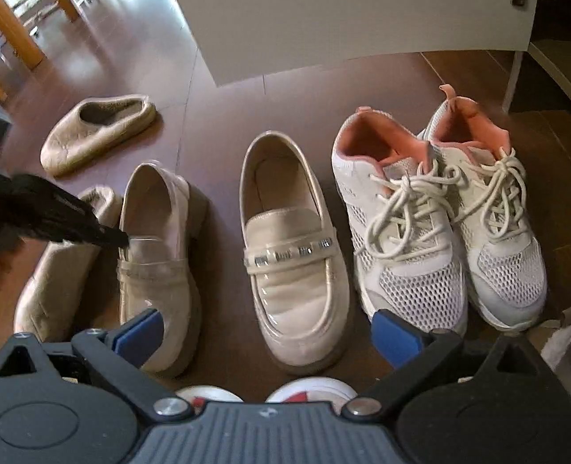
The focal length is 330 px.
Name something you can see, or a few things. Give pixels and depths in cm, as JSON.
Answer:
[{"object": "beige slipper", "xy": [64, 270], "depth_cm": 35.0}, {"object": "white cabinet door", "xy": [343, 13], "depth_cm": 27.9}]

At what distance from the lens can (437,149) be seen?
0.259 m

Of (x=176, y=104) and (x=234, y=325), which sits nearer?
(x=234, y=325)

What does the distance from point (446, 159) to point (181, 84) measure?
1.692ft

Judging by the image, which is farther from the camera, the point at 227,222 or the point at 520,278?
the point at 227,222

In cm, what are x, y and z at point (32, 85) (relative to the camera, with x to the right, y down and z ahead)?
(-102.6, -60.3, 95.2)

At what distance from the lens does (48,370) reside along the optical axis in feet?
0.196

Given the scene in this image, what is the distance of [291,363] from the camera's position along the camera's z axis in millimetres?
272

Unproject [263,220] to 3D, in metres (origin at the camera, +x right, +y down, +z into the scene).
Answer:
(-0.019, -0.010, 0.284)

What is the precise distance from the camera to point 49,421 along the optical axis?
0.140 ft

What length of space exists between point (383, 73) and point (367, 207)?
1.019 ft

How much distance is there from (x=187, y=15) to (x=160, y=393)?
0.336 metres

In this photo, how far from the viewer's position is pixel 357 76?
1.546 ft

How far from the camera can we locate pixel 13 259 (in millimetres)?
453

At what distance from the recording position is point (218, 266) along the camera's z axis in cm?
36.0

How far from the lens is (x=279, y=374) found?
29.0 centimetres

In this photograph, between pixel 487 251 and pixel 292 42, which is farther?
pixel 292 42

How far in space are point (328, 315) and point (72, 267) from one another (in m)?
0.325
